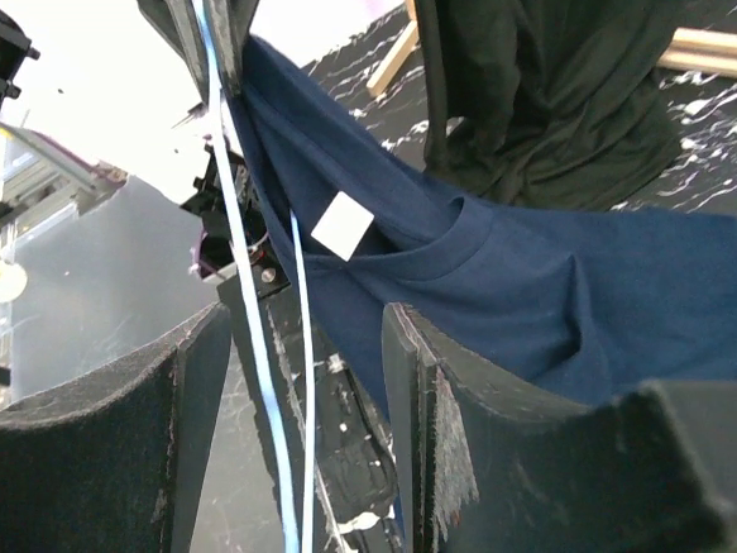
- fingertips—the navy cloth at (x=637, y=290) distance?
- 39.6cm
- Would moving the gripper 90cm in its pointing direction leave it still before the t-shirt at (x=544, y=39)?
- no
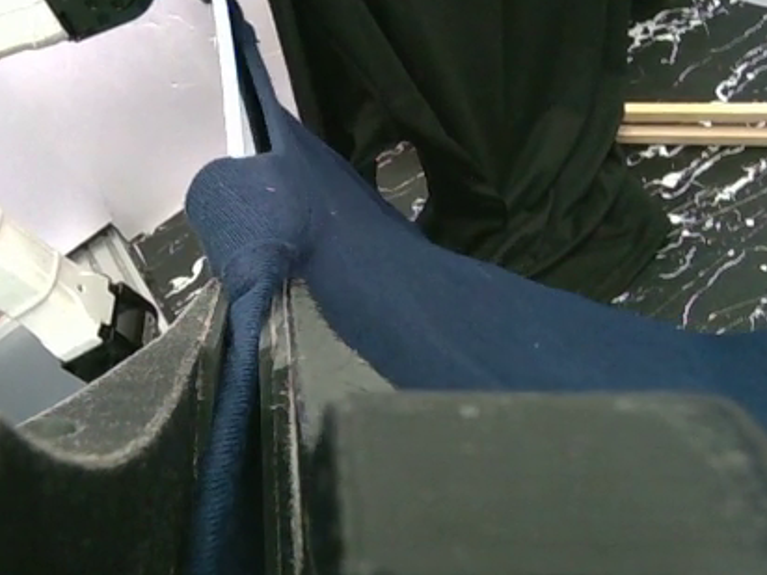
- fingertips—the navy cloth at (x=272, y=200) distance?
- 1.9cm
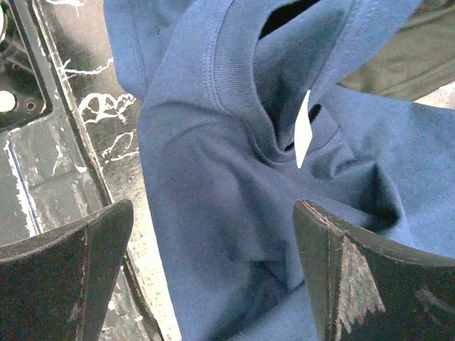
- fingertips—the navy cloth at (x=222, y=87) distance?
- 6.4cm
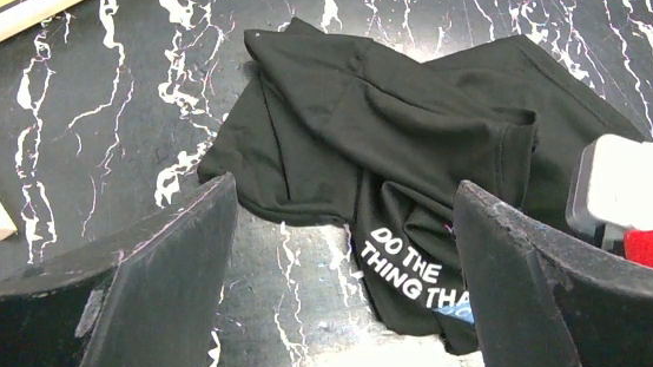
- fingertips—the black t-shirt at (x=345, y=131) distance?
- 18.6cm
